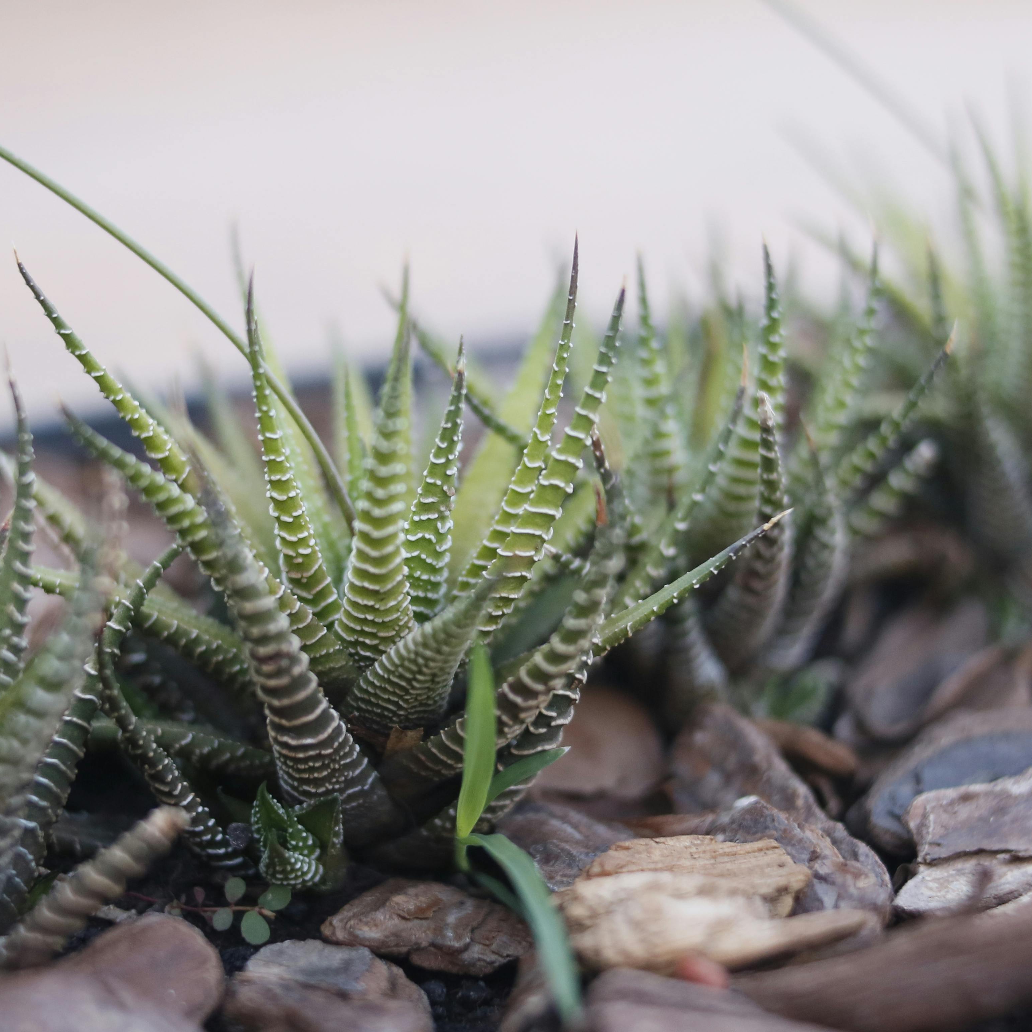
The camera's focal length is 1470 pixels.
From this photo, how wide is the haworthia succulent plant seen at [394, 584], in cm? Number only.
9.1
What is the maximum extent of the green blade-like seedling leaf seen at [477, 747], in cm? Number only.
2.8
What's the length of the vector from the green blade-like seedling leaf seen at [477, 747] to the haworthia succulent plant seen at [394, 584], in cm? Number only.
2.5
